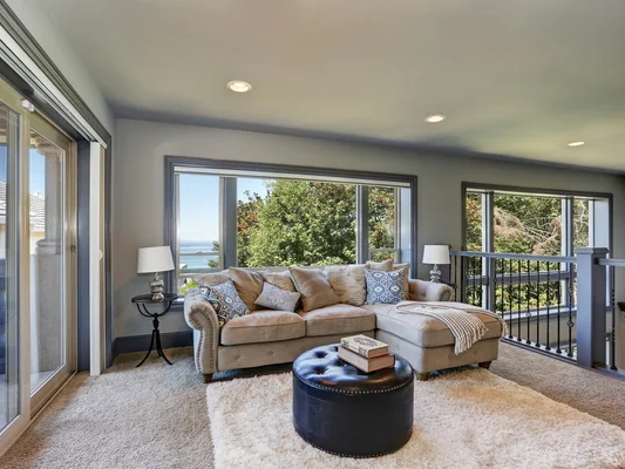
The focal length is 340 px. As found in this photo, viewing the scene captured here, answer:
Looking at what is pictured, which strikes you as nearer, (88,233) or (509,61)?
(509,61)

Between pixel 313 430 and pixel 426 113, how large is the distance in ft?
9.64

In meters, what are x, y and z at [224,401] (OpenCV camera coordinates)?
(-0.61, 1.15, 2.31)

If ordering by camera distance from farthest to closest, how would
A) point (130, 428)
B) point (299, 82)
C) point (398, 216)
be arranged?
point (398, 216) → point (299, 82) → point (130, 428)

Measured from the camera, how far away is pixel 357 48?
2.18 metres

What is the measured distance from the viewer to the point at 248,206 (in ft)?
13.8

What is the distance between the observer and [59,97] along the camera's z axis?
6.59 ft

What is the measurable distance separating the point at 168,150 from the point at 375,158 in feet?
8.54

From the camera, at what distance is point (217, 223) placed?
393cm

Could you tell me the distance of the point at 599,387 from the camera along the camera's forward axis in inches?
103

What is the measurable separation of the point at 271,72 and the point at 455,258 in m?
3.75

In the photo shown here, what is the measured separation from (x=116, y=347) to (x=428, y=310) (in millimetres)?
3021

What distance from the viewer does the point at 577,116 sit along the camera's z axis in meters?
3.44

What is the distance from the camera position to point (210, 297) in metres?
2.85

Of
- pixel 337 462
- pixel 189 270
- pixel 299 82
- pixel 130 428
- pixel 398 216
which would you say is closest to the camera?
pixel 337 462

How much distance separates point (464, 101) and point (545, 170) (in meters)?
3.74

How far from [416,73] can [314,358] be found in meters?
2.15

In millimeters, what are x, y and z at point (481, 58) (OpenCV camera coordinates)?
(1132, -1186, 2309)

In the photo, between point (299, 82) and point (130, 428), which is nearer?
point (130, 428)

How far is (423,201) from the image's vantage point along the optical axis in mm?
4855

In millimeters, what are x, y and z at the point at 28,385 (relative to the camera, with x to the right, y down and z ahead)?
(-1722, 913, 1999)

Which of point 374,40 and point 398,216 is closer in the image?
point 374,40

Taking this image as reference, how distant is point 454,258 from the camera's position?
5015mm
